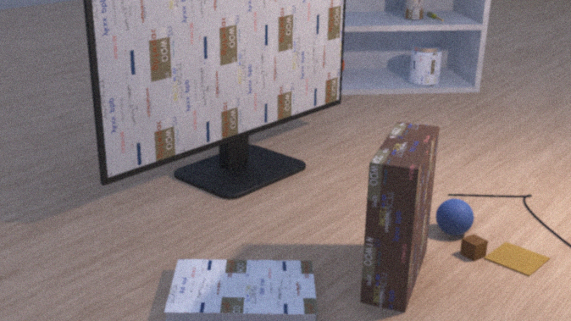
The camera sees the tile at pixel x=517, y=258 at a depth of 970 millimetres.
The photo places the ball at pixel x=454, y=217 at a depth of 1008 millimetres.
The z-distance from the camera to the box at pixel x=398, y=214 is 798 millimetres.
The photo places the cube at pixel x=473, y=247 at a depth of 960 millimetres.
